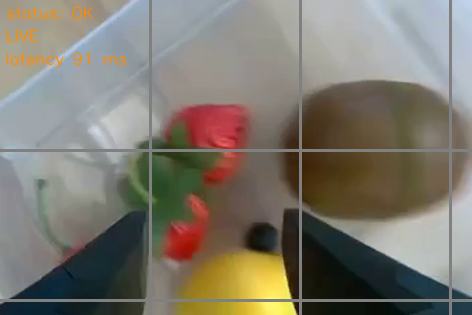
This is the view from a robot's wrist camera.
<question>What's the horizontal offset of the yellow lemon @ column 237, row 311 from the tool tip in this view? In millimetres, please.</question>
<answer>right 10 mm</answer>
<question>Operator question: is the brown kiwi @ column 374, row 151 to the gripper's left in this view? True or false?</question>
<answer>false</answer>
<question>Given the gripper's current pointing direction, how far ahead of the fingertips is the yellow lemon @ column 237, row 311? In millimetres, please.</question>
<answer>28 mm</answer>
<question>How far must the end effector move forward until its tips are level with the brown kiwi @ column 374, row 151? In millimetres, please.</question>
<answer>39 mm</answer>
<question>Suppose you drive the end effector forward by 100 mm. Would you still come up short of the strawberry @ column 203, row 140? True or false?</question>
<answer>false</answer>
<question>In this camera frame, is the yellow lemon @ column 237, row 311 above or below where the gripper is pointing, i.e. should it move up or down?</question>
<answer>down</answer>
